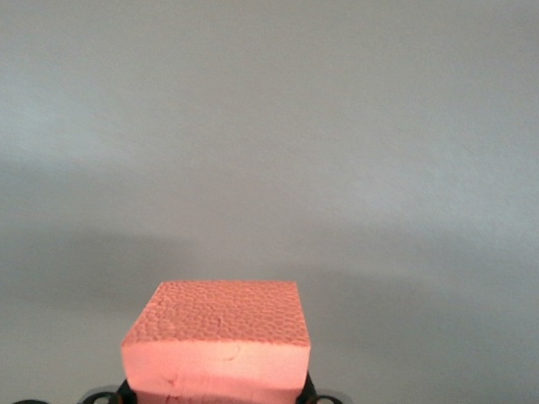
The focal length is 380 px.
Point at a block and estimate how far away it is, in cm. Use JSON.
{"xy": [217, 350], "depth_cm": 11.6}
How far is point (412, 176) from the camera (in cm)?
33.1
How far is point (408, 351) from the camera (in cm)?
35.4
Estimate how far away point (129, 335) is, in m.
0.121
